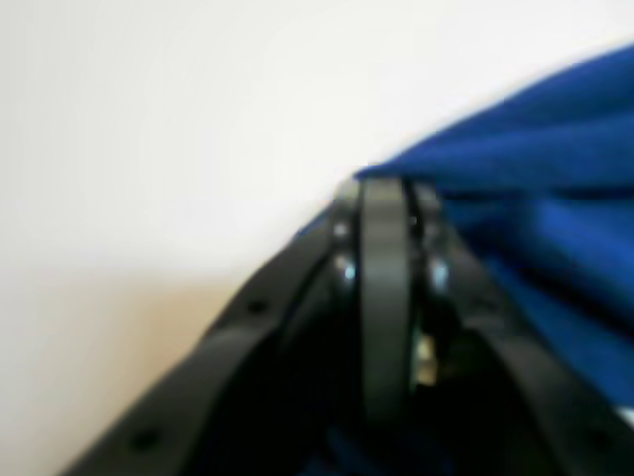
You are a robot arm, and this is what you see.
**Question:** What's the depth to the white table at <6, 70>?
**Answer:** 15.7 centimetres

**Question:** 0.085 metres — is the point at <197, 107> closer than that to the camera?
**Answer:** no

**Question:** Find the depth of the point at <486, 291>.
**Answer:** 8.7 centimetres

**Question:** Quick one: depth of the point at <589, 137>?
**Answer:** 10.7 centimetres

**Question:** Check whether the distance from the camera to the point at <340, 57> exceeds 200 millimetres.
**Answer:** no

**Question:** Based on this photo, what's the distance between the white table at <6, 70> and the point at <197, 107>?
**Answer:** 5.9 centimetres

